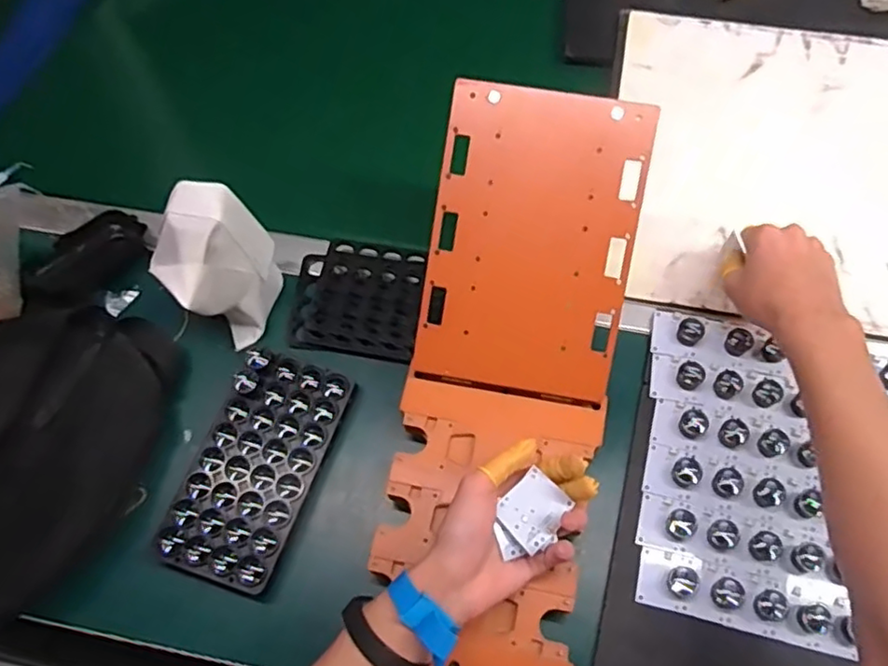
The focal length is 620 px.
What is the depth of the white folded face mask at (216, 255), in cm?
54.4
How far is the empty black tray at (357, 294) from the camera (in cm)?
59.1
